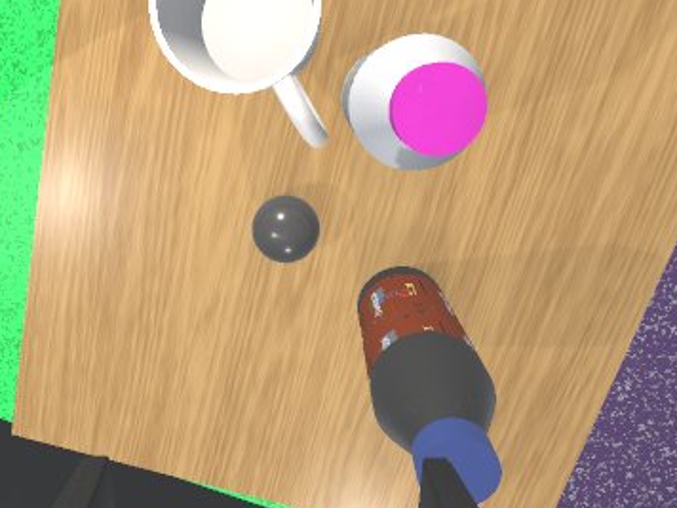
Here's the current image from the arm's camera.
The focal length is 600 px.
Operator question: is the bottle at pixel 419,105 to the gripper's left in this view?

No.

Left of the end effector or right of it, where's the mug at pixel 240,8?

left

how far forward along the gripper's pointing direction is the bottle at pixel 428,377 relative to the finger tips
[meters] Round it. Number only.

0.10

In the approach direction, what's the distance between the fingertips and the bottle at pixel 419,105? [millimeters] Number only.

81

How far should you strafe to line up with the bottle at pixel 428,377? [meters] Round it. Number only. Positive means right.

0.07

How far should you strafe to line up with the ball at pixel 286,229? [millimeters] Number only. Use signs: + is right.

11

